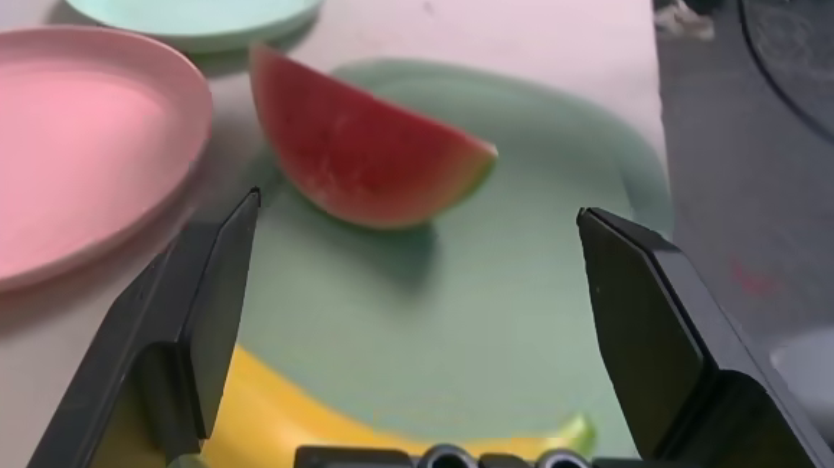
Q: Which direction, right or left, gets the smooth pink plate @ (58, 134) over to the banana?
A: right
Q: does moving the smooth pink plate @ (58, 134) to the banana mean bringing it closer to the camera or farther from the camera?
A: closer
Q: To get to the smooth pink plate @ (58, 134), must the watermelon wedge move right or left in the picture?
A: left
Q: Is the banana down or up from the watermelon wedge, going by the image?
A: down
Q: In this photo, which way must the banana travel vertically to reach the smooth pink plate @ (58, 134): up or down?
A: up
